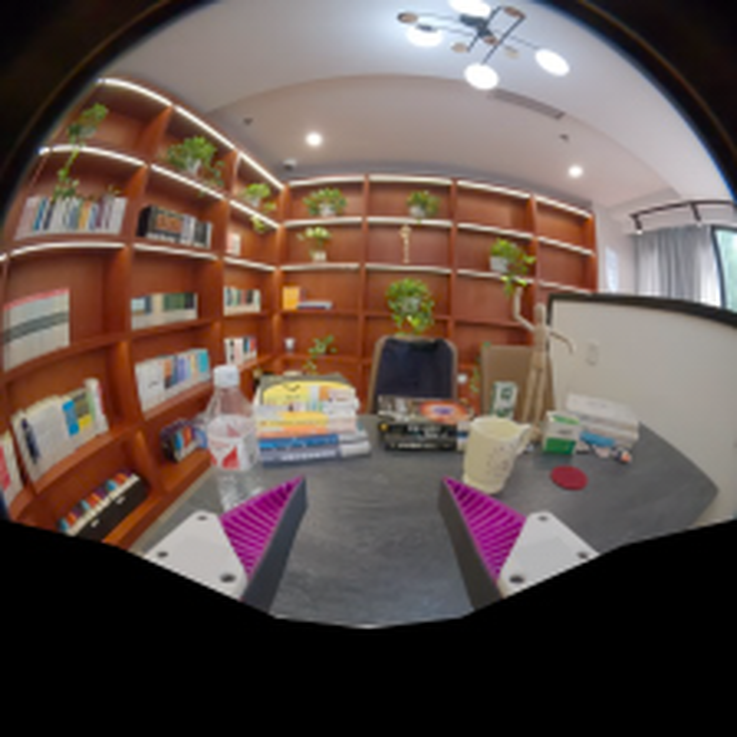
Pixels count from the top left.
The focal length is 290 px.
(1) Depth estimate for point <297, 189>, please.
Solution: 243.0 centimeters.
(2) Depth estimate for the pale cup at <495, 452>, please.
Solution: 39.7 centimeters.
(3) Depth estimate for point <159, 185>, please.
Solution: 104.1 centimeters.
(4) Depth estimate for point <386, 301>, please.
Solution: 261.4 centimeters.
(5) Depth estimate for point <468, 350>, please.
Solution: 263.9 centimeters.
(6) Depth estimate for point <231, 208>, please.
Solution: 177.8 centimeters.
